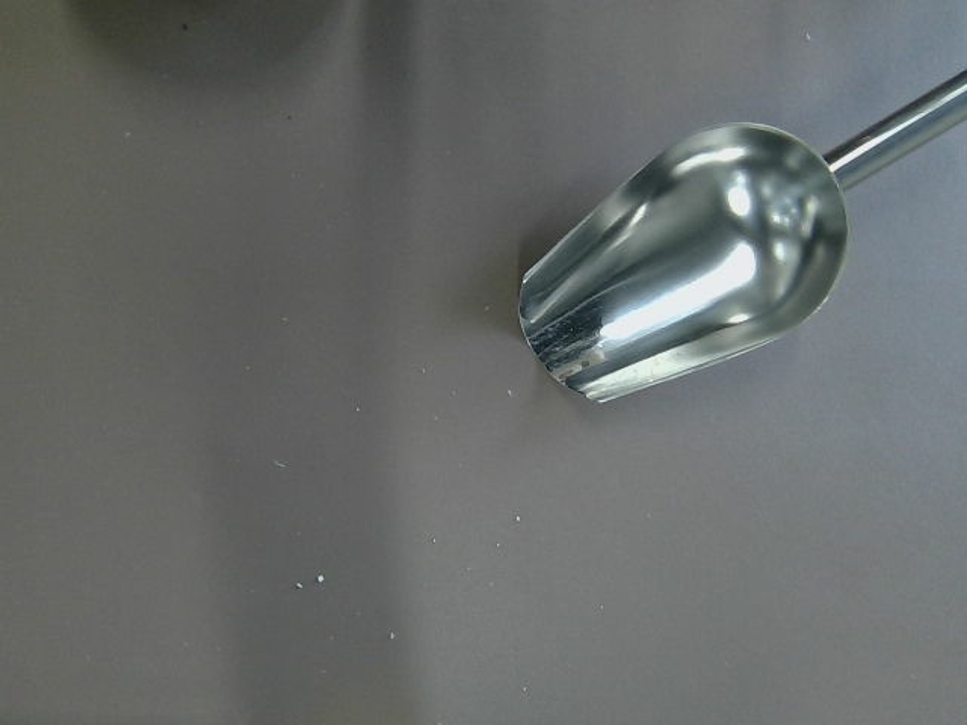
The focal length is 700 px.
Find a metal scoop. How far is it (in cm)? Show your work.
Location: (688, 256)
Opposite edges: (708, 130), (803, 319)
Apparent size = √((803 − 708)² + (319 − 130)²) = 212 px
Real size ≈ 9.4 cm
Distance from the camera = focal length × real size / apparent size = 700 × 9.4 / 212 = 31.0 cm
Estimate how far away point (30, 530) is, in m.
0.343
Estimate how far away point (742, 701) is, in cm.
35.4
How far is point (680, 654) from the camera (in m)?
0.352
